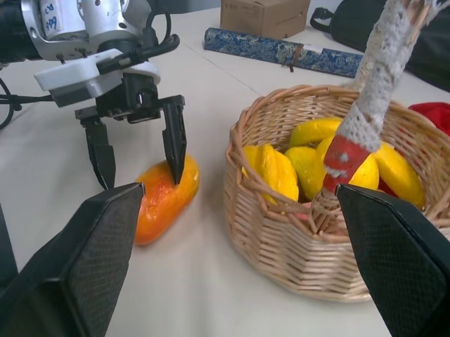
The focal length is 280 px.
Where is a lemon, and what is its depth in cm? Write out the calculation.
Position in the image: (397, 173)
Opposite edges: (389, 187), (411, 167)
Apparent size = √((411 − 389)² + (187 − 167)²) = 30 px
Real size ≈ 2.9 cm
Depth = focal length × real size ÷ apparent size = 280 × 2.9 ÷ 30 = 27.1 cm
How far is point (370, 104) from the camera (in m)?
0.128
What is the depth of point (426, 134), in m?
0.266
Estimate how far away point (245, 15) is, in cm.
60.8
